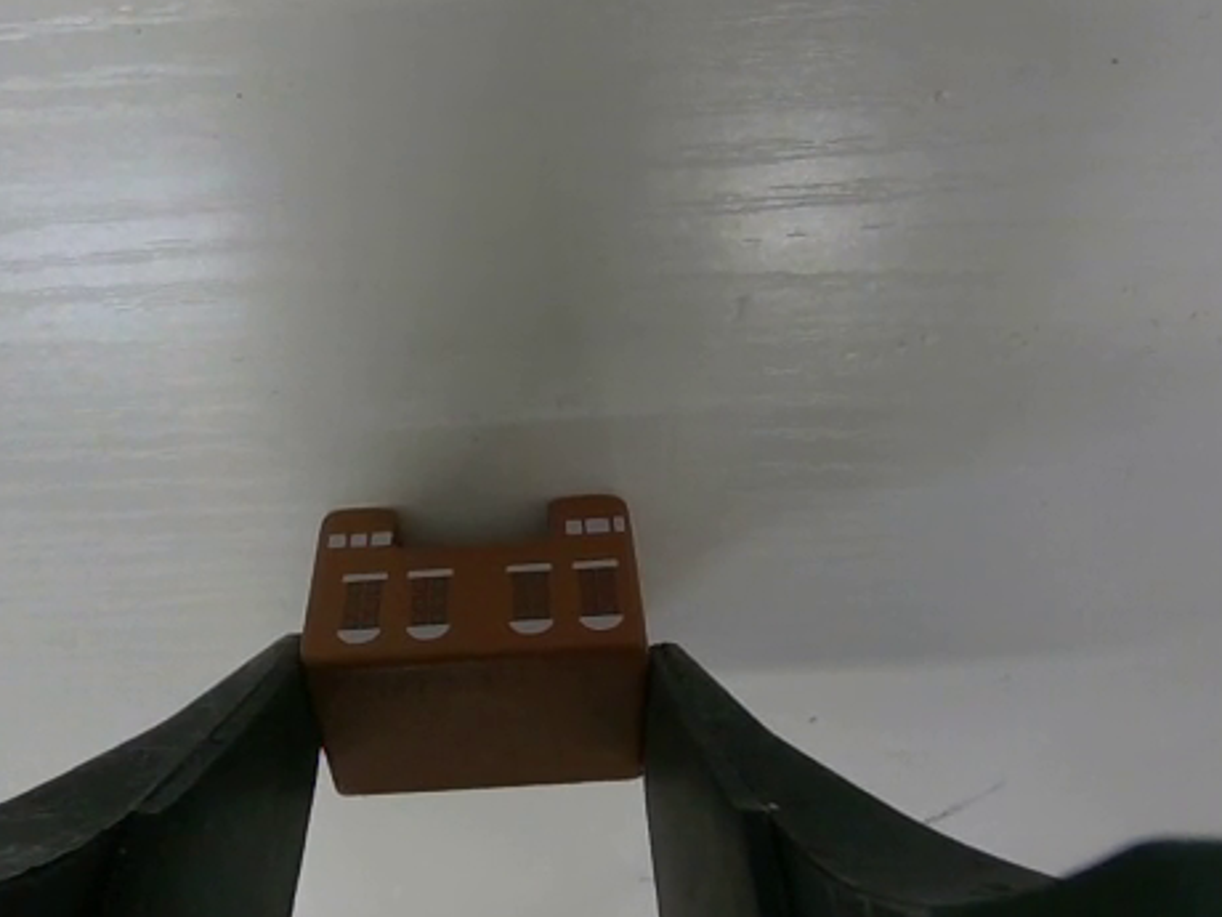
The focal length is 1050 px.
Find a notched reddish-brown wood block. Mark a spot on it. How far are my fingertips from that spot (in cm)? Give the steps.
Where the fingertips would meet: at (479, 663), depth ≈ 14.9 cm
Notched reddish-brown wood block: at (471, 668), depth ≈ 13.3 cm
Forward = object depth - fingertip depth = 13.3 - 14.9 = -1.6 cm
Right of the fingertips ≈ 0.0 cm
Down from the fingertips ≈ -0.1 cm
Total distance = √(forward² + right² + down²) = √((-1.6)² + 0.0² + (-0.1)²) = 1.6 cm
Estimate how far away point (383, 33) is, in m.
0.108
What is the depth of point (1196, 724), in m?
0.192
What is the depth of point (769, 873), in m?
0.072
